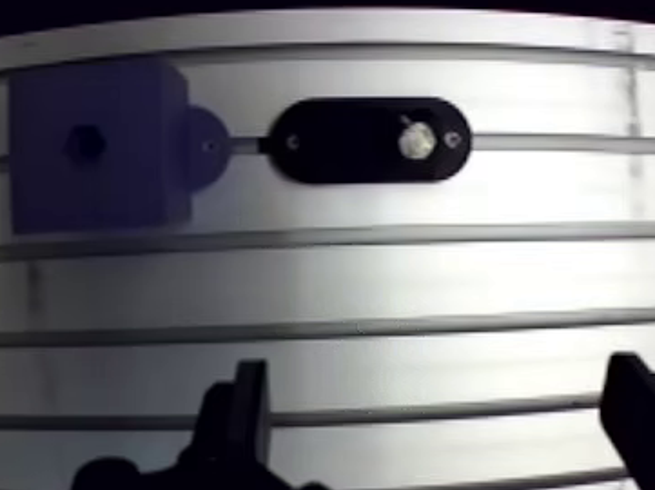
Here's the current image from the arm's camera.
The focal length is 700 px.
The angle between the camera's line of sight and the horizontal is 85 deg.
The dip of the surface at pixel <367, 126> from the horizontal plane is 3 deg.
